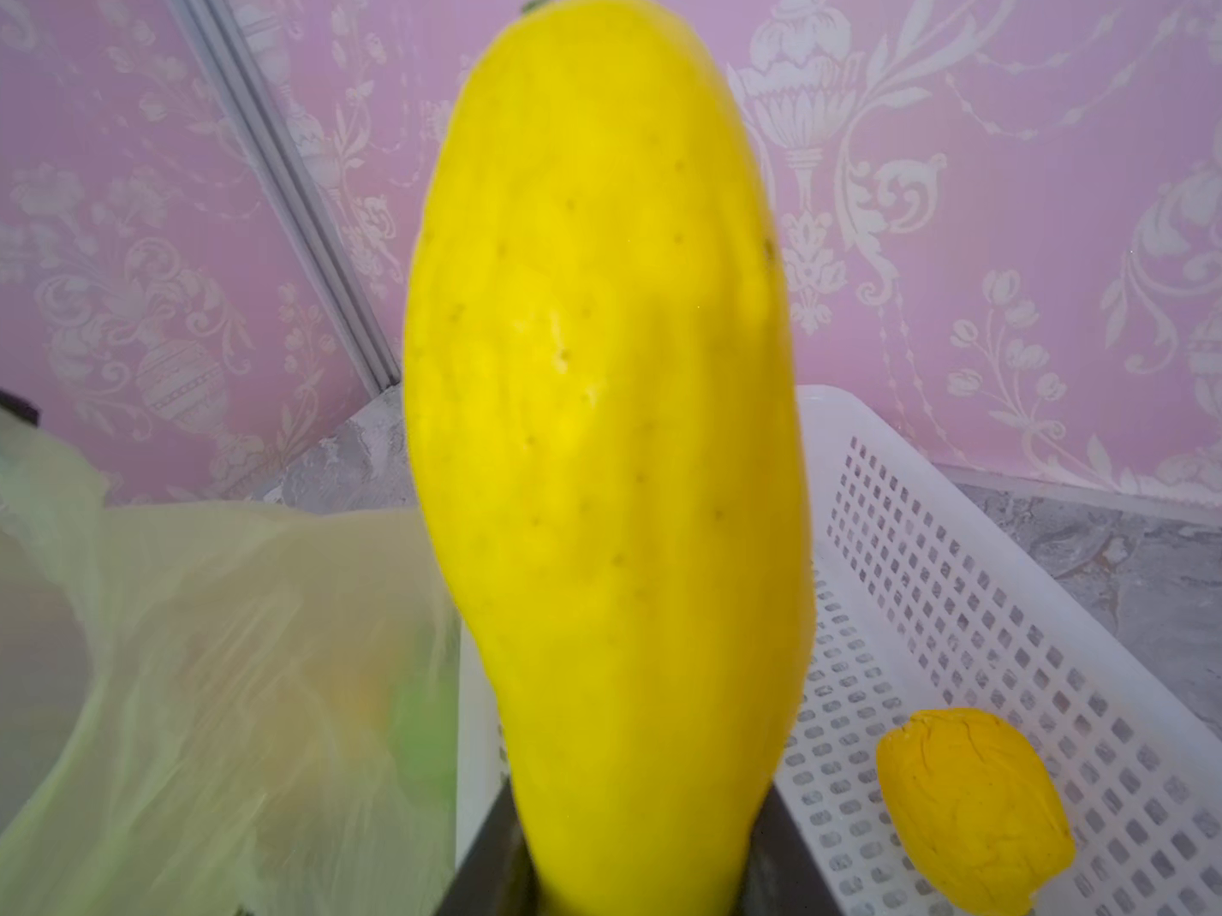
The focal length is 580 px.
Query: Seen from the camera, in which direction would pushing the wrinkled yellow fruit near 972,800 sideways first bring it nearer to the long yellow fruit near 601,415: right or left?
Result: Left.
Query: Suppose someone insists the long yellow fruit near 601,415 is not closer to the camera than the wrinkled yellow fruit near 972,800. Are they right or wrong?
Result: Wrong.
Query: Always grabbing the rightmost remaining item in view, which of the wrinkled yellow fruit near 972,800 or the long yellow fruit near 601,415 gets picked second?
Result: The long yellow fruit.
Query: Zoomed in at the bottom of this image and scrolling up, which of the long yellow fruit near 601,415 or the wrinkled yellow fruit near 972,800 comes into view first?
Result: The wrinkled yellow fruit.
Query: Suppose a toy car drives from the white basket near 1201,879 straight to the photo's right side. Does it have to cross the middle of the photo?
Result: No.
